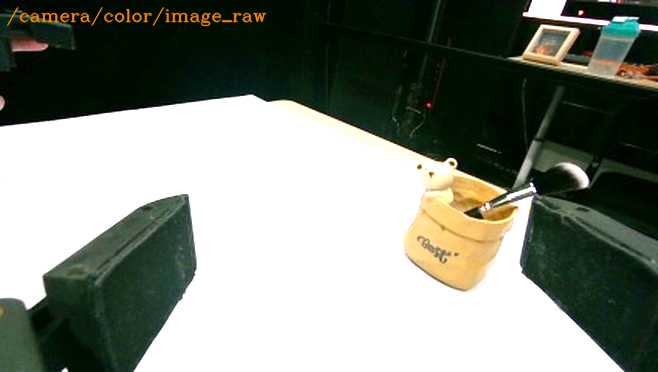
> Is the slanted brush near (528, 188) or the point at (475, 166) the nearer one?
The slanted brush near (528, 188).
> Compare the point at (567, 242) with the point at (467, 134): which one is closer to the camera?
The point at (567, 242).
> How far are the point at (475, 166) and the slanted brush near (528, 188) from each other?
78.2 inches.
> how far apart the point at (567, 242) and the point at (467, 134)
84.1 inches.
